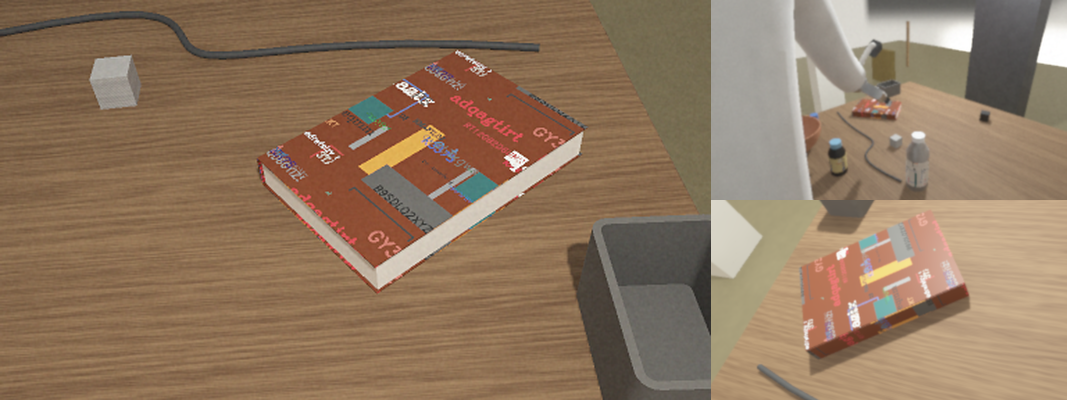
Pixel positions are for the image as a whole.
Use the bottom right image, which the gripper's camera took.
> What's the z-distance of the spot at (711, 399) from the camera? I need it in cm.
About 42.7 cm
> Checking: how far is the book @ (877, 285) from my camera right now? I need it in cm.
About 38.8 cm
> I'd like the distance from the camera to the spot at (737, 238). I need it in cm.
About 182.1 cm
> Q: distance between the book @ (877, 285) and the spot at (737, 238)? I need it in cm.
About 163.6 cm
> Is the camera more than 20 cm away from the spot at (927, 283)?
Yes
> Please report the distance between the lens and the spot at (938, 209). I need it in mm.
About 452 mm
